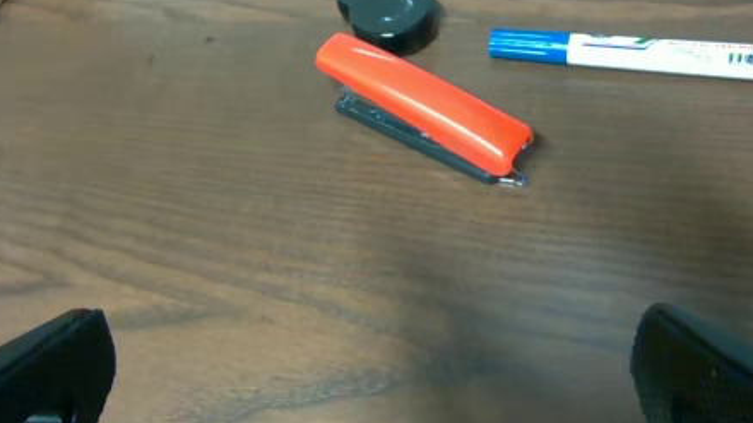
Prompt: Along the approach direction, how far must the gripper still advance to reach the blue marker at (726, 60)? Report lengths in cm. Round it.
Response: 16 centimeters.

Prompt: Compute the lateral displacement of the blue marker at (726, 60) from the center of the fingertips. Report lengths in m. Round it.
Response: It comes to 0.16 meters to the right.

